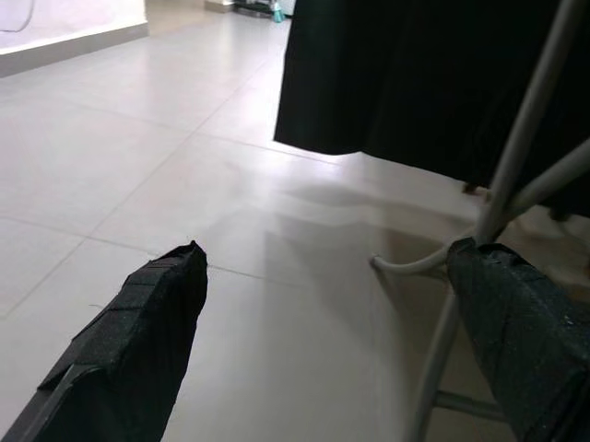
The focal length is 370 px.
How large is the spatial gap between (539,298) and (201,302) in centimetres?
7.7

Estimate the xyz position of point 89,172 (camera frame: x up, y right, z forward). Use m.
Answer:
(0.105, -0.484, 0.870)

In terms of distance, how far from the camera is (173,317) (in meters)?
0.08

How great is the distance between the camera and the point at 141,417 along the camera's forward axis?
0.07 m

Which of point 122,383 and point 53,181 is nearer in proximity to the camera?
point 122,383

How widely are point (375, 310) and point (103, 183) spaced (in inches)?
25.90

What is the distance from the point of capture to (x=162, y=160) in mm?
969

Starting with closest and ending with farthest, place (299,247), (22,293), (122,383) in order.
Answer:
(122,383), (22,293), (299,247)

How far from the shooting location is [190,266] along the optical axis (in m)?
0.09

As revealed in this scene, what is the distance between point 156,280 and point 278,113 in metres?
0.72

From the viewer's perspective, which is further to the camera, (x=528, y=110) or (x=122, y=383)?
(x=528, y=110)

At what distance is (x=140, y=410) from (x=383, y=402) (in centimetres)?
56.2

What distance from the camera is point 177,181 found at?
2.971ft

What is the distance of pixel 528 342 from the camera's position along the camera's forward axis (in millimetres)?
69

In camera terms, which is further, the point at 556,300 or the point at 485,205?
the point at 485,205

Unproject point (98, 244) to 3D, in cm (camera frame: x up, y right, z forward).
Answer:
(-5.1, -37.5, 70.4)

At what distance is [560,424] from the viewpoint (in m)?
0.06

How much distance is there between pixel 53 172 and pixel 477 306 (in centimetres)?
97.3

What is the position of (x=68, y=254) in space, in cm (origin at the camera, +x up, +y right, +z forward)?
(-6.7, -41.1, 67.0)

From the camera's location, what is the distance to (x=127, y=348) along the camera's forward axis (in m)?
0.06

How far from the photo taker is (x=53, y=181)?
823 mm

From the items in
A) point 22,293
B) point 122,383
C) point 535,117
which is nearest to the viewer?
point 122,383

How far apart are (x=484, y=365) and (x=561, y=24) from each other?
1.110 ft
